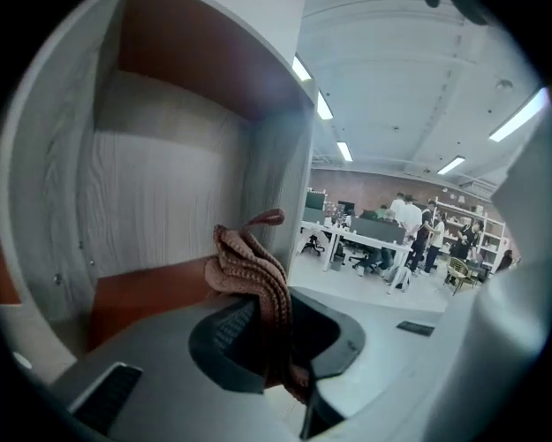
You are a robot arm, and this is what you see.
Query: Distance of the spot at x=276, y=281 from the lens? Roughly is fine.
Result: 9 centimetres
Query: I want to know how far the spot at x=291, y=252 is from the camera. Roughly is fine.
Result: 19 centimetres
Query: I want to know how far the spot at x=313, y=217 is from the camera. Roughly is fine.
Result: 233 centimetres
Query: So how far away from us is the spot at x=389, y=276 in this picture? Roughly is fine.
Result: 197 centimetres
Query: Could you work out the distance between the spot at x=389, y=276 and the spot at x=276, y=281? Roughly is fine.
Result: 301 centimetres
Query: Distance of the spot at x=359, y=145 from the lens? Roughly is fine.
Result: 298 centimetres
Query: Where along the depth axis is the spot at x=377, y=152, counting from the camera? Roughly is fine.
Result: 300 centimetres
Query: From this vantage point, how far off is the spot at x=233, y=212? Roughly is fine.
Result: 25 centimetres
